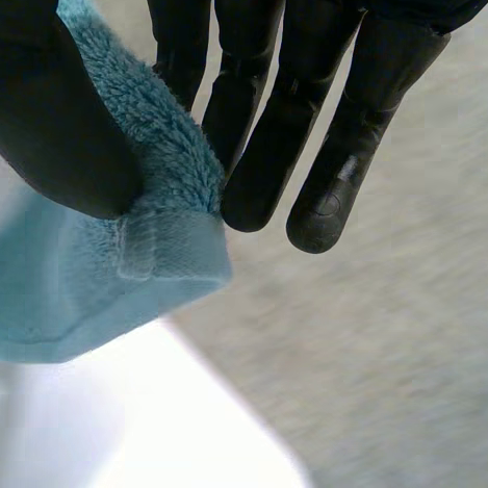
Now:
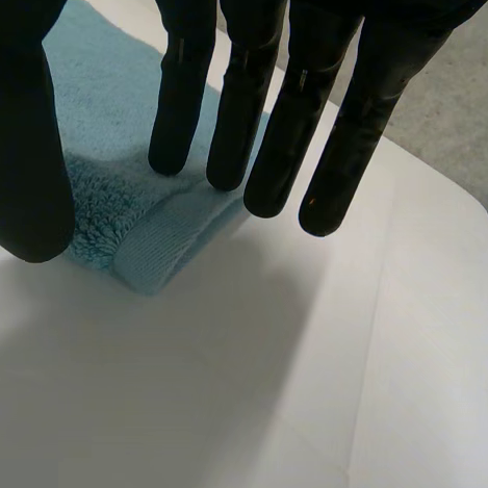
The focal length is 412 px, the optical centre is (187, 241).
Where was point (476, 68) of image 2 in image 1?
[313, 373]
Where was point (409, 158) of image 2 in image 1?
[256, 440]
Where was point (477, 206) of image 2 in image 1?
out of view
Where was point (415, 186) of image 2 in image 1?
out of view
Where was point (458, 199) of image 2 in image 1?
out of view
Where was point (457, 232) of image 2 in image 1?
out of view
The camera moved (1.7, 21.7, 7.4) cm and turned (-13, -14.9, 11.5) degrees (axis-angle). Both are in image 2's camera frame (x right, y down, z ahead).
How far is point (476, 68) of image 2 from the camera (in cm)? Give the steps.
Match in image 1: (313, 373)
Lens distortion: small
With the camera's turn undone = (313, 373) rotated by (13, 14.9, -11.5) degrees = (452, 245)
Disparity in y = 245 − 68 = 177 px
Pixels from centre = 245 − 241 = 4 px
Depth = (focal length × move down − pixels from centre × move ahead) / disparity = (412 × 21.7 − 4 × 7.4) / 177 = (8940.4 − 29.6) / 177 = 8910.8 / 177 = 50.3 cm
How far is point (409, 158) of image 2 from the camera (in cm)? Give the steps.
Match in image 1: (256, 440)
Lens distortion: small
With the camera's turn undone = (256, 440) rotated by (13, 14.9, -11.5) degrees = (394, 319)
Disparity in y = 319 − 158 = 161 px
Pixels from centre = 319 − 241 = 78 px
Depth = (focal length × move down − pixels from centre × move ahead) / disparity = (412 × 21.7 − 78 × 7.4) / 161 = (8940.4 − 577.2) / 161 = 8363.2 / 161 = 51.9 cm
